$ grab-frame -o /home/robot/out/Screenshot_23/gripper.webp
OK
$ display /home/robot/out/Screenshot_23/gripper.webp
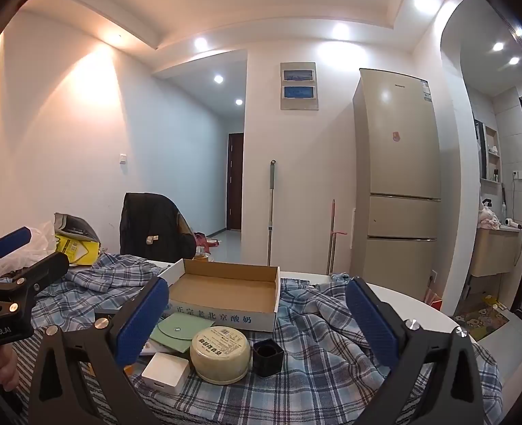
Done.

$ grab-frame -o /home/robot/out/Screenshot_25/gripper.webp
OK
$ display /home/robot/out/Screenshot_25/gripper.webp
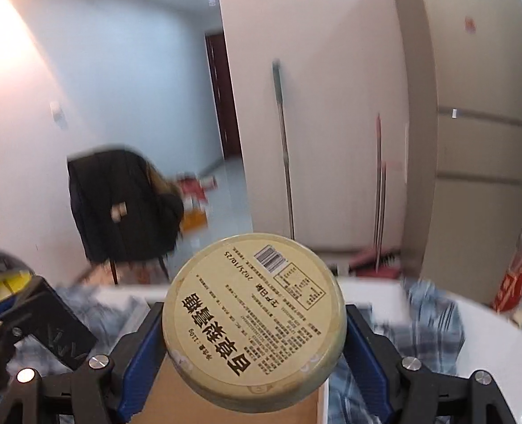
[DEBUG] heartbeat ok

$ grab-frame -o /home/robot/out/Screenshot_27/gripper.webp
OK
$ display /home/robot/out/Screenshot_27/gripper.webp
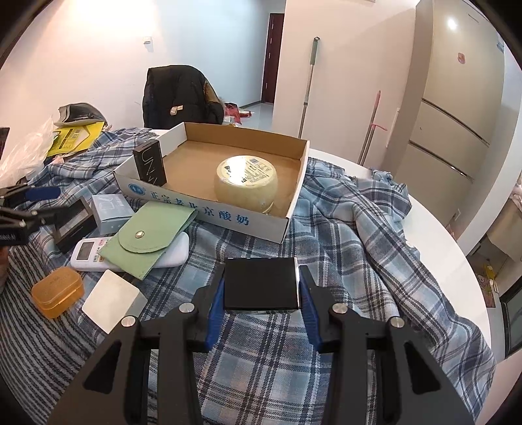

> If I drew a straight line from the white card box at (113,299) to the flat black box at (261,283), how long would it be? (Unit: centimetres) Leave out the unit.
12.5
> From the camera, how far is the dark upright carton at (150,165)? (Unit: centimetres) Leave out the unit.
22.6
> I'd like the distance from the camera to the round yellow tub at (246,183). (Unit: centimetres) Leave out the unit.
19.8
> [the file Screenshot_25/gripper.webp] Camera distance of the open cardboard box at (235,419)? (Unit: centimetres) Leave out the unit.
22.1
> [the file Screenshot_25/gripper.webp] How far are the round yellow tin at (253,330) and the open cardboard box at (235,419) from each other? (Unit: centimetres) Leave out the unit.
22.0
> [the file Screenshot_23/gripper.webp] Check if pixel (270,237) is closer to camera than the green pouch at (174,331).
nope
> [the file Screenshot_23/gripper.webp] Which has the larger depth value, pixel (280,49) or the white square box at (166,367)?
pixel (280,49)
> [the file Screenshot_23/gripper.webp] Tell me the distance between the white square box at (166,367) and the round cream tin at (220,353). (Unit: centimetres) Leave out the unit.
7.2
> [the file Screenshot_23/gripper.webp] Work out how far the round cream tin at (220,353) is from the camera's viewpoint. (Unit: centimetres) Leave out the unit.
18.7
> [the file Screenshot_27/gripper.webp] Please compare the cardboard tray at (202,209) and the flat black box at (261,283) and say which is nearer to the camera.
flat black box
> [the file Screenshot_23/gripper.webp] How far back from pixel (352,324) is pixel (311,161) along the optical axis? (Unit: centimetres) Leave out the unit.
136.2
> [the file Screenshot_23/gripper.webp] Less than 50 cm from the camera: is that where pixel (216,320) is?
yep
